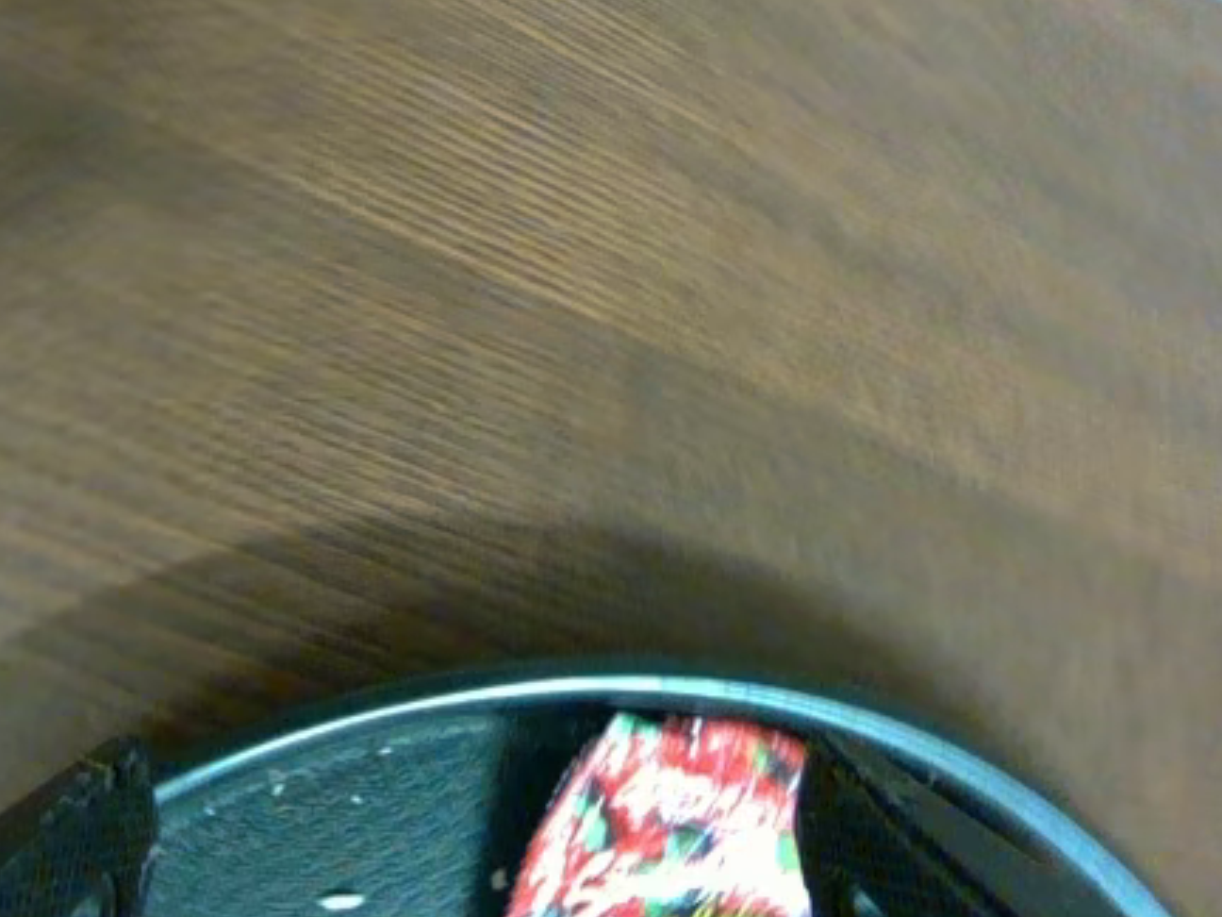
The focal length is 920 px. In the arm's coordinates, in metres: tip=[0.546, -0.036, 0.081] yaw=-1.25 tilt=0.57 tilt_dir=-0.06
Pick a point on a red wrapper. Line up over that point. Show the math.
Red wrapper: pixel (660, 875)
Where the gripper would land: (372, 661)
Gap right in the picture ≈ 0.055 m
Gap up in the picture ≈ -0.041 m
Picture right, in the arm's axes = (cos(yaw), sin(yaw)) = (cos(-1.25), sin(-1.25)) = (0.315, -0.949)
Picture up, in the arm's axes = (-sin(yaw), cos(yaw)) = (0.949, 0.315)
Move = gap right · picture right + gap up · picture up = 0.055 · (0.315, -0.949) + (-0.041) · (0.949, 0.315) = (-0.022, -0.065) m
Goal = tip + move = (0.546, -0.036) + (-0.022, -0.065) = (0.524, -0.101) m
Distance to move = √((-0.022)² + (-0.065)²) = 0.069 m
Lined up before the move (within 0.02 m)? 0.069 ≥ 0.02, so no
